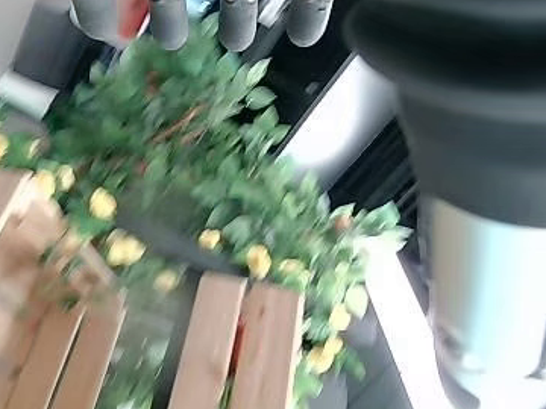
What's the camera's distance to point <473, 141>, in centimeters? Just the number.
7.8
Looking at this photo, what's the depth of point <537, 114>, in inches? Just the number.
2.7
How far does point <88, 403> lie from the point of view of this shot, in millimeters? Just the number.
662
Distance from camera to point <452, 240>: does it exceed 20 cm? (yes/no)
no
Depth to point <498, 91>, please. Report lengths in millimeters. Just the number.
67
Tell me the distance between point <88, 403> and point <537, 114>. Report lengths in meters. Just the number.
0.726
